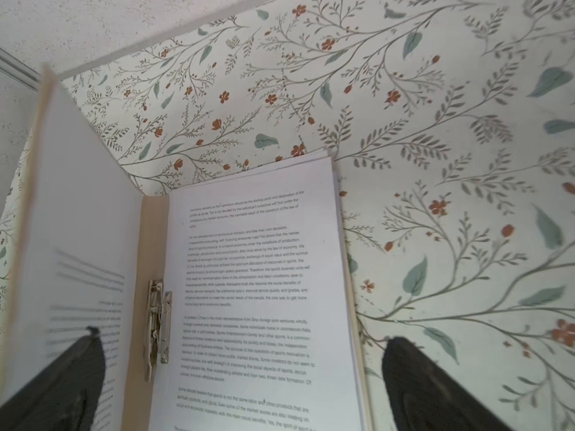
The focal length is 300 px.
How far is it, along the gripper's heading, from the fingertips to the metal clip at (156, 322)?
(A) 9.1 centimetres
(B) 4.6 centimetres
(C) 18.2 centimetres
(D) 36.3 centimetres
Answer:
C
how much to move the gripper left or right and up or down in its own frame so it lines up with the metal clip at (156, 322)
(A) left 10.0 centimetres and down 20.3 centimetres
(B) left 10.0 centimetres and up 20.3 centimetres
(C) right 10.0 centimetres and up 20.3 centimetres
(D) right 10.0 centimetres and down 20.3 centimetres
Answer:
A
